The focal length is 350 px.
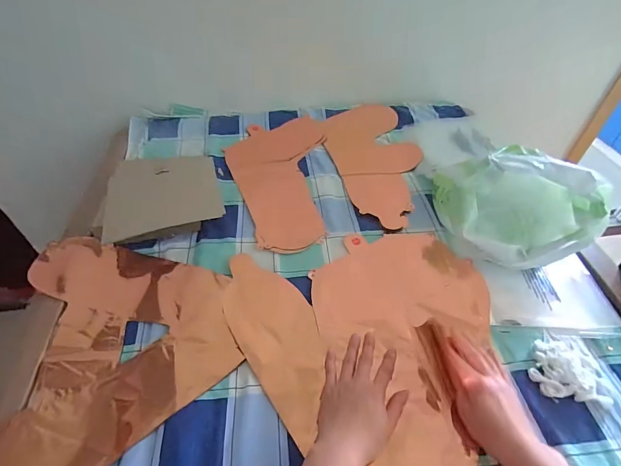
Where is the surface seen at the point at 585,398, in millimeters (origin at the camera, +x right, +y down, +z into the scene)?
(338, 204, 432)

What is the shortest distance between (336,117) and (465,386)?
69.2cm

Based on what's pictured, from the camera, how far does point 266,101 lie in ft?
3.014

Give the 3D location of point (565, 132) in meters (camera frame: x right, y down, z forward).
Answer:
(0.897, -0.354, 1.234)

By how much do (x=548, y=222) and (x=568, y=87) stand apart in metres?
0.870

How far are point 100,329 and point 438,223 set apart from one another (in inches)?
22.54

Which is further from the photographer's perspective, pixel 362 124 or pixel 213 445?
pixel 362 124

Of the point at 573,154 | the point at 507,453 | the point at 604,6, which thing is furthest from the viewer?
the point at 573,154

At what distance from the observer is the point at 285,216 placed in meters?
0.652

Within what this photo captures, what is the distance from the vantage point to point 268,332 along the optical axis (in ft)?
1.592

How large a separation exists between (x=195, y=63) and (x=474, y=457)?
89.2 cm

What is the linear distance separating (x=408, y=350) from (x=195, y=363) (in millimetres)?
284

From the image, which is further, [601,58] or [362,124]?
[601,58]

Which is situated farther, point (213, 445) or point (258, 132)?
point (258, 132)

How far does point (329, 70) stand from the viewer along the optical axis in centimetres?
91.8

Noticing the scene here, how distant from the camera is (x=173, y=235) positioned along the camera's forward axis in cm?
61.1

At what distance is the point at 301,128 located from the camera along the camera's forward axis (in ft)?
2.862

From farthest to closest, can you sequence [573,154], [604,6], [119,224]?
1. [573,154]
2. [604,6]
3. [119,224]

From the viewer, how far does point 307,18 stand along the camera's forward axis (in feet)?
2.772

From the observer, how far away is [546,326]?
19.95 inches

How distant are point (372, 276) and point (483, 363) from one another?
194 mm

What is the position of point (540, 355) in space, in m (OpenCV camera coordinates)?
(0.309, 0.165, 0.471)

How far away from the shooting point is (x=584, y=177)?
1.757ft
